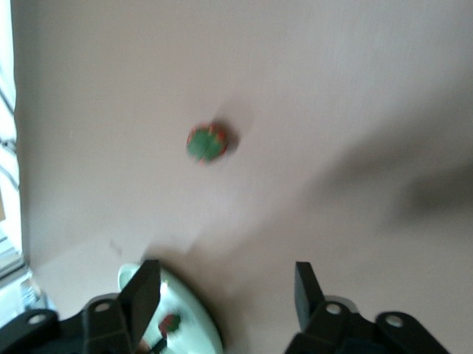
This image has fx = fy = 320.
[request] Tool tip moves 9.4 cm along its heading. Still short of the pale mint-green plate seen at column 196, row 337 afterwards?
A) Yes
B) No
[reply] A) Yes
[request] Up or down, and how much, to bring the fingers in line with the pale mint-green plate in the wrist camera picture?
A) up by 19 cm
B) down by 19 cm
[reply] B) down by 19 cm
[request] Test item: indicate whether the pale mint-green plate is located left or right of the gripper.
A) left
B) right
[reply] A) left
